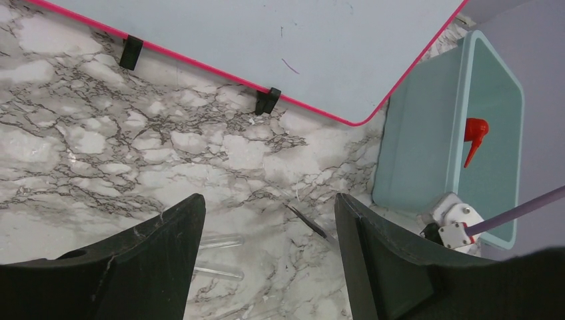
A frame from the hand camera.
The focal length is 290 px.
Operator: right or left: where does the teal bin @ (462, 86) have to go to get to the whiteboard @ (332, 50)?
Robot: left
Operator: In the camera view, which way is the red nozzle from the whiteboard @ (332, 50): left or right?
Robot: right
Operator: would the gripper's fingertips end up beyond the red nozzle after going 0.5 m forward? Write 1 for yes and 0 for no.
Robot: 1
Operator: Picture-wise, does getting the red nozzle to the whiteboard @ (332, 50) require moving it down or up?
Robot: up
